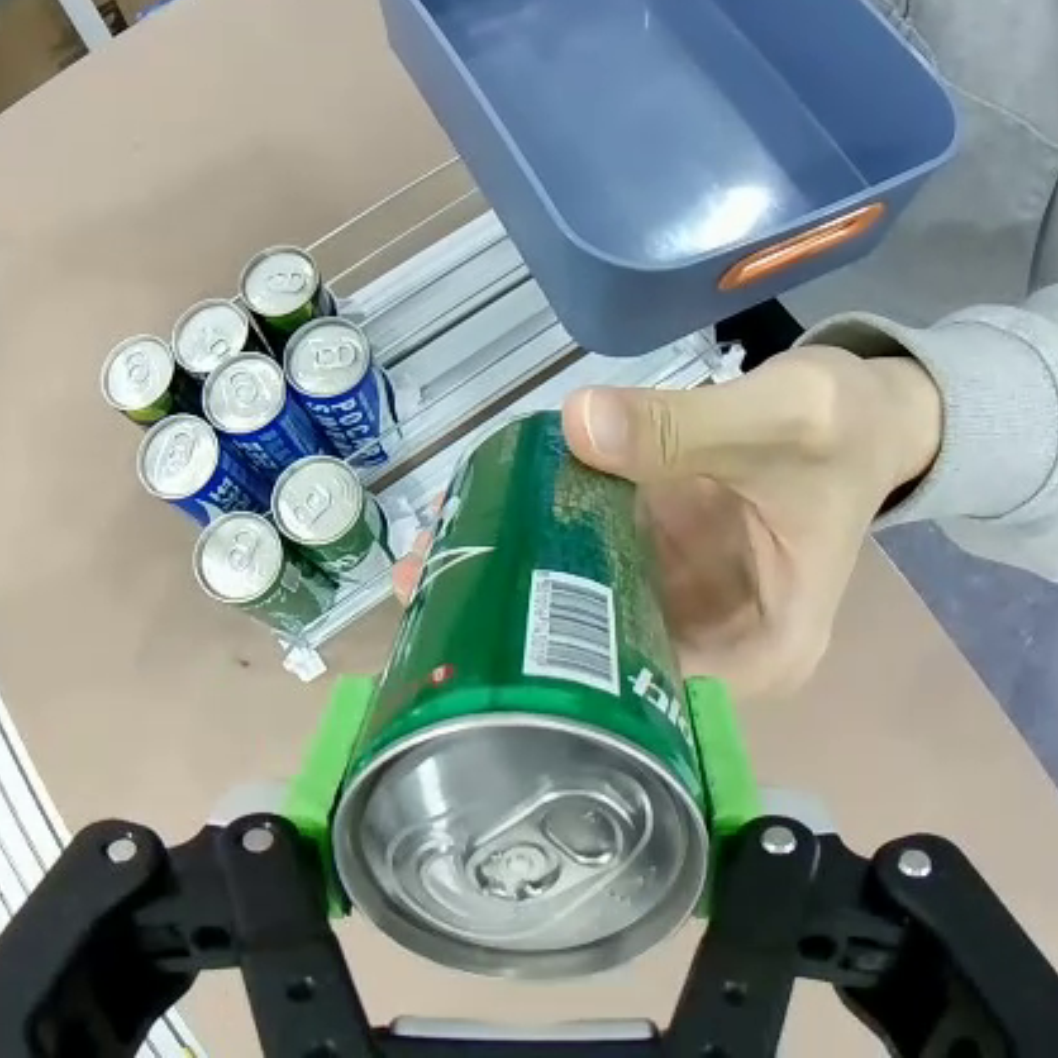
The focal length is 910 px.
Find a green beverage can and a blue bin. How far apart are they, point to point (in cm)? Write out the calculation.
Green beverage can: pixel (246, 570), depth: about 48.4 cm
Blue bin: pixel (692, 122), depth: about 45.2 cm
Difference in the image plane: about 33.9 cm
Depth difference = 48.4 - 45.2 = 3.2 cm
Total distance = sqrt(difference in the image plane^2 + depth difference^2) = sqrt(33.9^2 + 3.2^2) = 34.1 cm
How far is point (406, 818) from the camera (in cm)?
10.5
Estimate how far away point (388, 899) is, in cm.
10.8
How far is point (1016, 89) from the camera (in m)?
0.411
